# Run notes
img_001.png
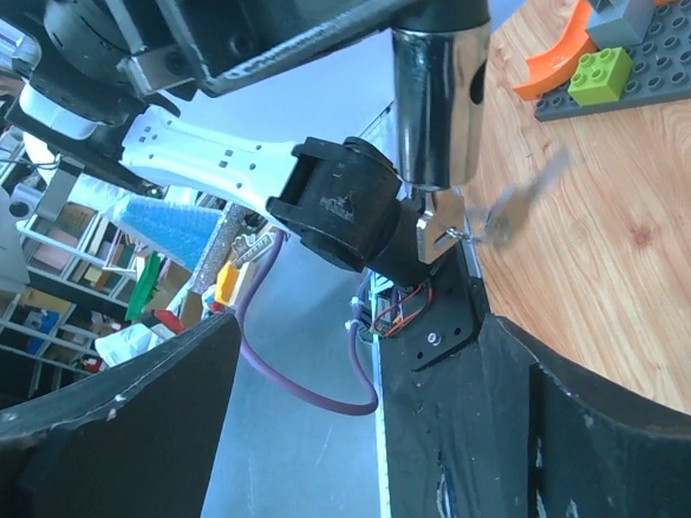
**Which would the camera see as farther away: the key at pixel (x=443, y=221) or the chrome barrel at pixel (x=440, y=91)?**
the key

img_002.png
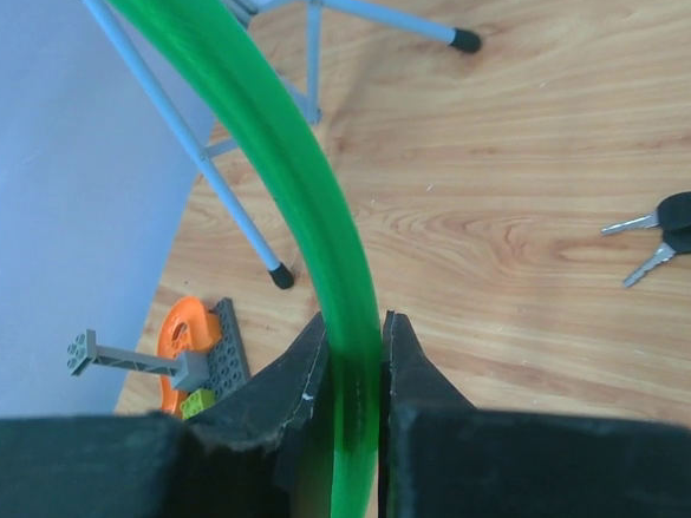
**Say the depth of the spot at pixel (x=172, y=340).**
about 0.601 m

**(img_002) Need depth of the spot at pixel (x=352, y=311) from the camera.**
about 0.103 m

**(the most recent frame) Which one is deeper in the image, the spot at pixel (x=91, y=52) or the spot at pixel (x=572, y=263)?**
the spot at pixel (x=91, y=52)

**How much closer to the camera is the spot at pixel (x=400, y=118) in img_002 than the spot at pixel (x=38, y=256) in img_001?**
3.489 m

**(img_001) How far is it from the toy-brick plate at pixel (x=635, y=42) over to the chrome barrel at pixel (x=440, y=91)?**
about 0.327 m

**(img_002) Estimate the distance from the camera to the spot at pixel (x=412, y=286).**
about 0.430 m

